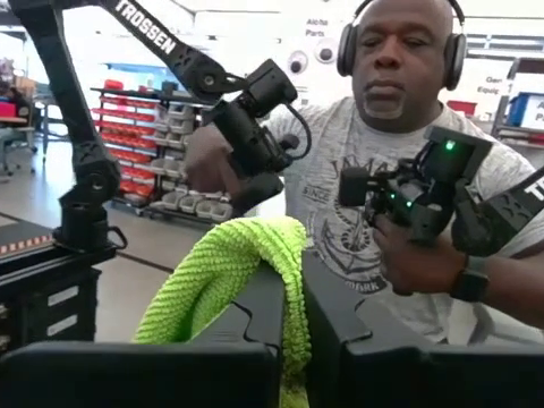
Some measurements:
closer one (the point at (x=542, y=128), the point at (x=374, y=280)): The point at (x=374, y=280).
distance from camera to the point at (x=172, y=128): 3.81 metres.
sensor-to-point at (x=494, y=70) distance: 3.72 metres.
